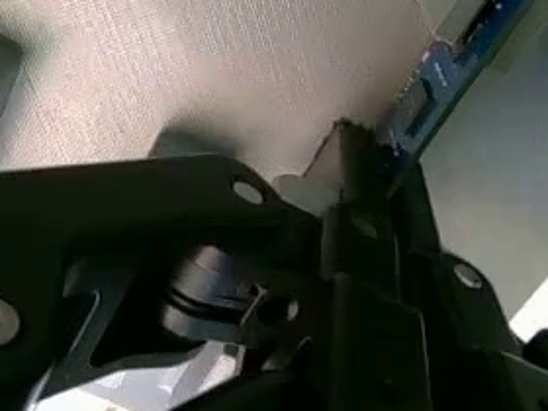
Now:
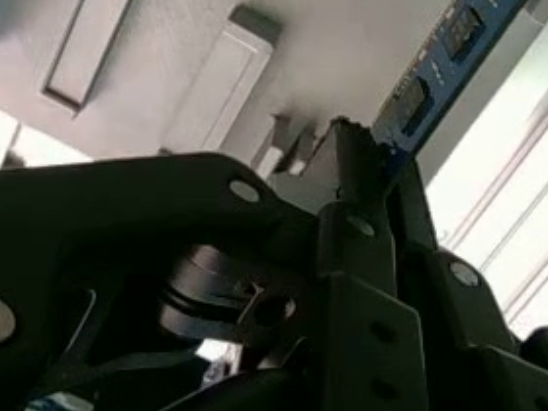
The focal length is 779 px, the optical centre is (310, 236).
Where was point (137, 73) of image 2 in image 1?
hidden
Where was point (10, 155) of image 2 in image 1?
out of view
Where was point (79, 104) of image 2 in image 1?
out of view
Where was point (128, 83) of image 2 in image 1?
out of view
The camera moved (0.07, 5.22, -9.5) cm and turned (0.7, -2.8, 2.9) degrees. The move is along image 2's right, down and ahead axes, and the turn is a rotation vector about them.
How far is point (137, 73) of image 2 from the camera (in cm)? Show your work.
Same point in image 1: hidden, so can't triangulate
Depth ≈ 26.4 cm
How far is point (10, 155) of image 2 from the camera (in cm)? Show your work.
Same point in image 1: out of view, so can't triangulate
Depth ≈ 29.2 cm
